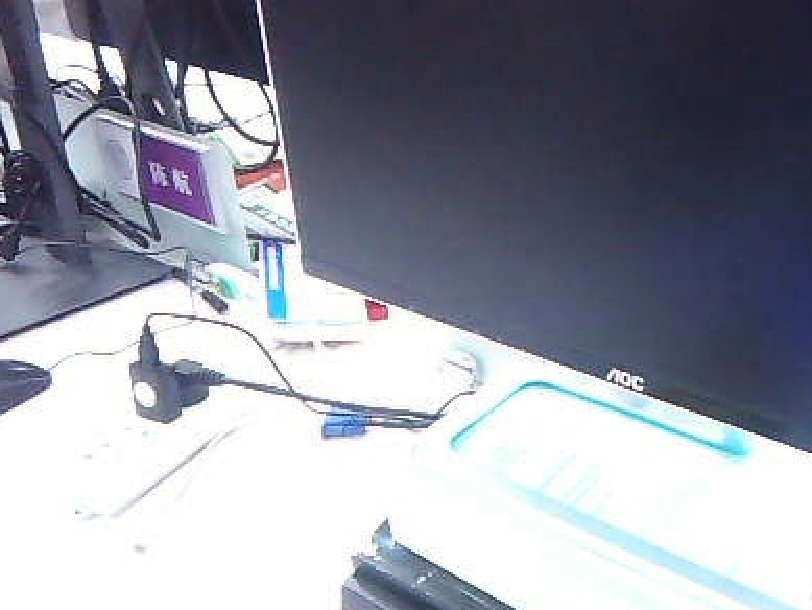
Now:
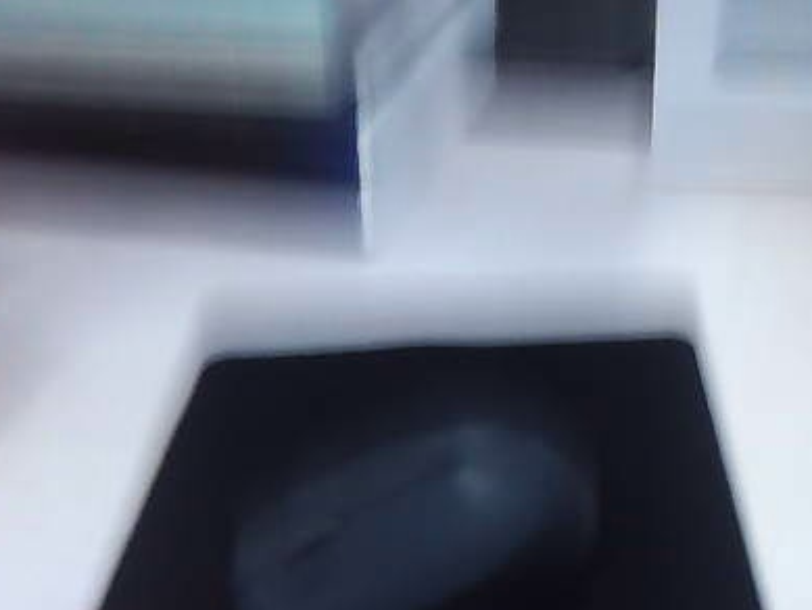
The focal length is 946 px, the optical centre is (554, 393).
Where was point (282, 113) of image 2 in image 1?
out of view
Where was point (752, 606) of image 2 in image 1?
out of view
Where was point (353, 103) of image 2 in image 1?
out of view
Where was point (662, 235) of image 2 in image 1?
out of view
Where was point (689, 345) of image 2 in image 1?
out of view
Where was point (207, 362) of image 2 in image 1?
out of view
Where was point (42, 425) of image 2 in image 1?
out of view
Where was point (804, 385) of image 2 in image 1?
out of view
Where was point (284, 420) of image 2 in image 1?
out of view
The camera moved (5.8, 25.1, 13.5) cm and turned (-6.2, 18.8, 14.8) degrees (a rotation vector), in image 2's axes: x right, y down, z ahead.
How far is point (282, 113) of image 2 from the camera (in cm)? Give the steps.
In image 1: out of view, so can't triangulate
Depth: about 40.1 cm
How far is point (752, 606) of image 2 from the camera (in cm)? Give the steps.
In image 1: out of view, so can't triangulate
Depth: about 24.9 cm
